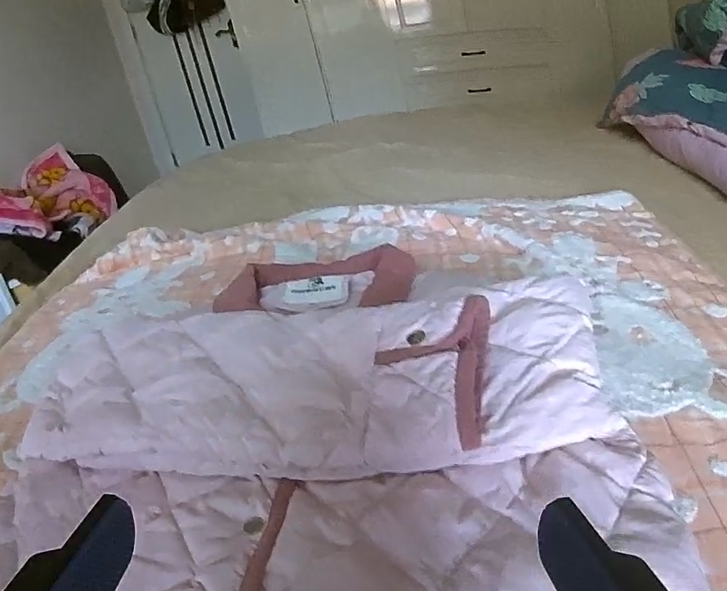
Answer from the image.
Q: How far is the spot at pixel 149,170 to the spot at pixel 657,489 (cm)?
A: approx 360.2 cm
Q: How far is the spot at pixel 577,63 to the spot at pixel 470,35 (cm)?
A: approx 59.3 cm
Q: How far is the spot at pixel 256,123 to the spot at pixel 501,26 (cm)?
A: approx 164.4 cm
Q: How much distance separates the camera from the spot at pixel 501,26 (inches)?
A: Depth: 89.7 in.
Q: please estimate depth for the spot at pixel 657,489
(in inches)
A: About 10.1 in from the camera.
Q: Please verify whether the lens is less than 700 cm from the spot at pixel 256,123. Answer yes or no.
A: Yes.
